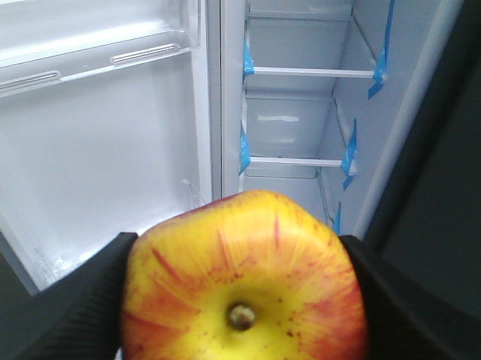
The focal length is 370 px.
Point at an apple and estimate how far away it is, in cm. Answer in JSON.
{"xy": [241, 277], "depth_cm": 8.9}
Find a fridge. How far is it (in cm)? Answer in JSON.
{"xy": [147, 110], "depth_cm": 55.2}
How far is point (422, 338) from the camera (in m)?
0.068
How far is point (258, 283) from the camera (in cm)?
9.0
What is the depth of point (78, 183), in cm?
55.5
